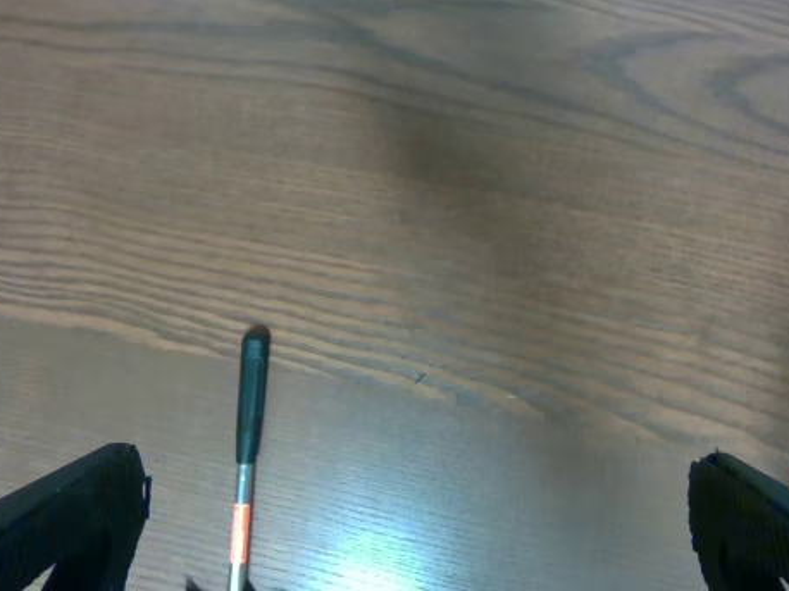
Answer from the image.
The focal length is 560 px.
the dark screwdriver handle at (255, 340) left/right of gripper: left
gripper advance to level with the dark screwdriver handle at (255, 340): 24 centimeters
